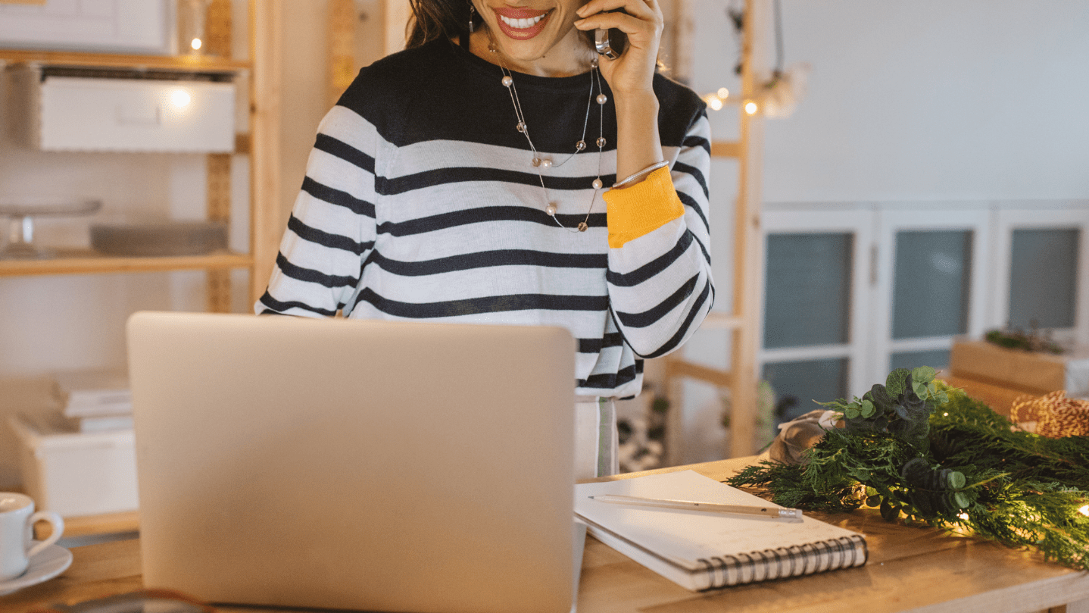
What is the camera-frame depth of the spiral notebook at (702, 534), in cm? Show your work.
Edges: (576, 485), (866, 558)
True size parallel to the image plane ≈ 26.3 cm
Apparent size = √((866 - 576)² + (558 - 485)²) = 299 px
Focal length ≈ 1090 px
Distance from the camera = focal length · true size / apparent size = 1090 · 26.3 / 299 = 95.9 cm
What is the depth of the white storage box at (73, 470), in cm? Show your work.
Edges: (20, 464), (136, 464)
True size parallel to the image plane ≈ 23.6 cm
Apparent size = 136 - 20 = 116 px
Distance from the camera = focal length · true size / apparent size = 1090 · 23.6 / 116 = 221.8 cm
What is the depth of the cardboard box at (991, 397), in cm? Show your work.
Edges: (940, 373), (1037, 396)
True size parallel to the image plane ≈ 21.2 cm
Apparent size = √((1037 - 940)² + (396 - 373)²) = 100 px
Distance from the camera = focal length · true size / apparent size = 1090 · 21.2 / 100 = 231.1 cm
